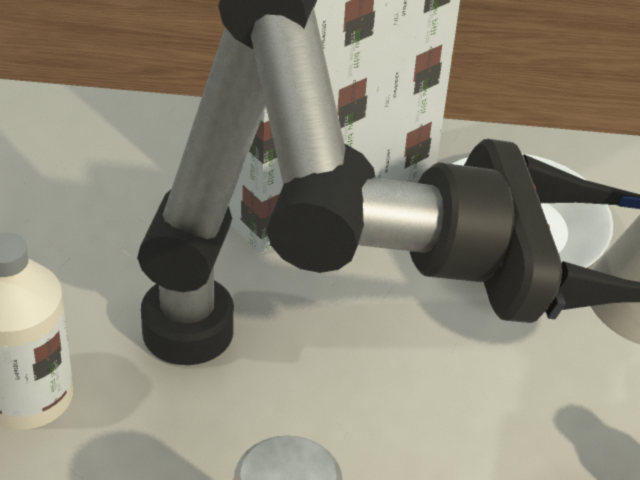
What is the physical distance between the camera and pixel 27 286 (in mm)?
909

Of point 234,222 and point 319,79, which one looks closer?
point 319,79

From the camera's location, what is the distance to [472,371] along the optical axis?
104.1 cm

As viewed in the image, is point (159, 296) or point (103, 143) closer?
point (159, 296)

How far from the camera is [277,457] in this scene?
82.0 cm

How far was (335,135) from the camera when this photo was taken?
797 millimetres

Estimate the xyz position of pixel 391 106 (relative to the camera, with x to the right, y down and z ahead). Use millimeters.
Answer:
(60, -111, 1120)

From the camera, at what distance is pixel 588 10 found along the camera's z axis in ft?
9.70

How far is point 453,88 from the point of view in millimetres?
2723

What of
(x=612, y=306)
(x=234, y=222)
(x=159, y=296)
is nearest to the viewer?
(x=612, y=306)

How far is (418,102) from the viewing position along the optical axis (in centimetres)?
114.1

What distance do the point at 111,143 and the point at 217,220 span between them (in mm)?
304

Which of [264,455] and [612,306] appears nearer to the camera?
[264,455]

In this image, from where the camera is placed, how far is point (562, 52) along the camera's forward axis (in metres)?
2.83

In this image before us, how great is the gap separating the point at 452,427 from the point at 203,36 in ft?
6.33

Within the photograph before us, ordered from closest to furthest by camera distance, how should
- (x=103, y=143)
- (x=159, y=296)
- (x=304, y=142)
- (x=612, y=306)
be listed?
1. (x=304, y=142)
2. (x=612, y=306)
3. (x=159, y=296)
4. (x=103, y=143)

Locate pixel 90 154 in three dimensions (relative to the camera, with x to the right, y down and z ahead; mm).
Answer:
(-206, -77, 1207)

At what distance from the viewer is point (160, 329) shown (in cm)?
101.1

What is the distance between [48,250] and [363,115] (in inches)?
11.19

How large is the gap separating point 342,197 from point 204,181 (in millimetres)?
164

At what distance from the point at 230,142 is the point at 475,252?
0.19 metres

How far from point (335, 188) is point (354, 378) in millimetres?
285

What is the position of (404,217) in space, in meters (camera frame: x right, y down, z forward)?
(0.050, -0.013, 0.802)
